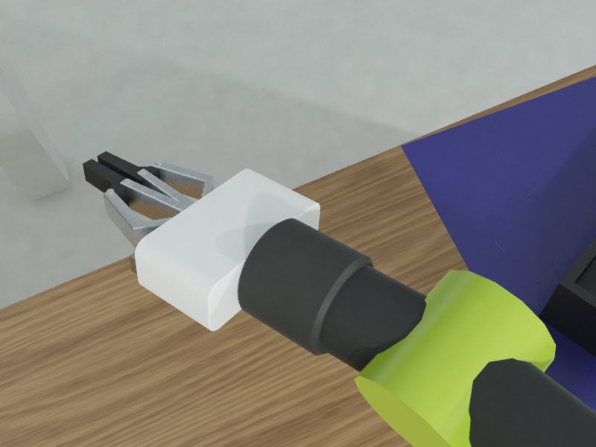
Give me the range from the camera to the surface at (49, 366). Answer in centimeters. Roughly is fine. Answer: 62 cm
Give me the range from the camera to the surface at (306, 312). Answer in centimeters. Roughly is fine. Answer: 37 cm
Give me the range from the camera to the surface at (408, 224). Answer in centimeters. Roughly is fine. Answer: 65 cm
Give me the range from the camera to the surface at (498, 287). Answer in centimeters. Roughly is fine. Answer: 35 cm
